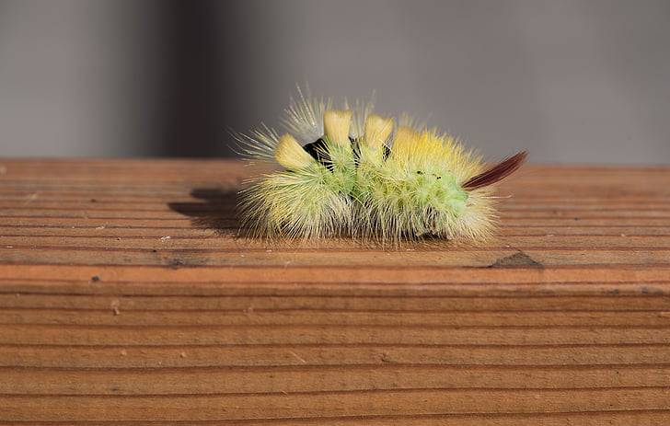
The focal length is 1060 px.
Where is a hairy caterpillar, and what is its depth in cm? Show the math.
Position in the image: (365, 178)
Endpoints: (241, 153), (512, 172)
Apparent size = √((512 - 241)² + (172 - 153)²) = 272 px
Physical size ≈ 3.6 cm
Depth = focal length × physical size / apparent size = 1060 × 3.6 / 272 = 14.0 cm
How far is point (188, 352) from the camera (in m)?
0.111
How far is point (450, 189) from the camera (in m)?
0.140
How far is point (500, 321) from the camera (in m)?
0.111
